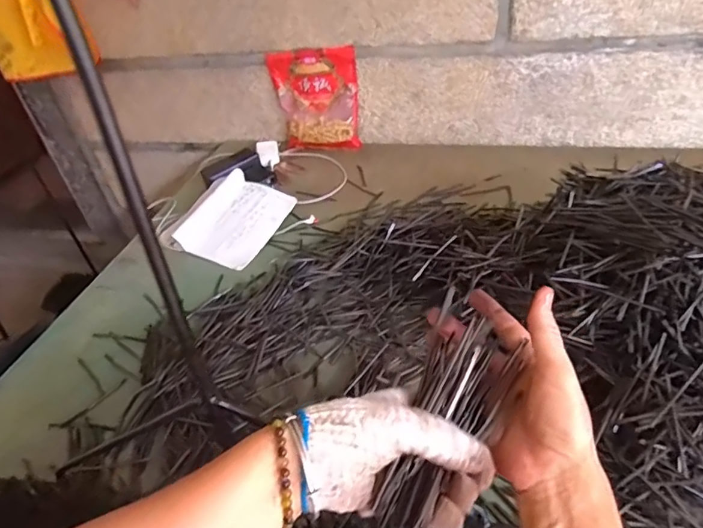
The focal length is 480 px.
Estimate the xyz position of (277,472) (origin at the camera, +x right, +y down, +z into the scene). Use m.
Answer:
(-0.045, 0.126, 0.293)

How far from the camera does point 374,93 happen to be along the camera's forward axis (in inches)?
45.07

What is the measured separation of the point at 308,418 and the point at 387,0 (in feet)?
3.207

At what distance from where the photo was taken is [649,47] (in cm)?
94.8

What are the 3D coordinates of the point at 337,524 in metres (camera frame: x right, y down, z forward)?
(-0.012, 0.215, 0.398)

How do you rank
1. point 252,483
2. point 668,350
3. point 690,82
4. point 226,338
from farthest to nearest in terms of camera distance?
point 690,82 → point 226,338 → point 668,350 → point 252,483

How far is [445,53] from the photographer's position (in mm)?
1048

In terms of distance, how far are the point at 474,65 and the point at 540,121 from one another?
19.4 cm

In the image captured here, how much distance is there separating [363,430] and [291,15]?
40.41 inches

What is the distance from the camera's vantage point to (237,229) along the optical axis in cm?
93.5

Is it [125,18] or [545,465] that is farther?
[125,18]

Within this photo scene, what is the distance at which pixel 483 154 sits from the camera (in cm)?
109.4

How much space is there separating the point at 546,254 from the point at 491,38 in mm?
590

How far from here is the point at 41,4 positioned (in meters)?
1.178

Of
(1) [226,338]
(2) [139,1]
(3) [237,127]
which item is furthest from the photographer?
(3) [237,127]

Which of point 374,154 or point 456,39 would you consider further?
point 374,154

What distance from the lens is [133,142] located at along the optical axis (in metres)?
1.302

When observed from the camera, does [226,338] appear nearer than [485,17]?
Yes

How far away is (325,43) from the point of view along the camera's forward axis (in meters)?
1.097

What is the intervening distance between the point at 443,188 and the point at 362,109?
323mm

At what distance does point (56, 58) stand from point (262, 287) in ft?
3.261

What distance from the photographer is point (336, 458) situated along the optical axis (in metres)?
0.293

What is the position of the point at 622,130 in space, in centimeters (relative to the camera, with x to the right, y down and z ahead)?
(59.6, -29.3, 106.3)
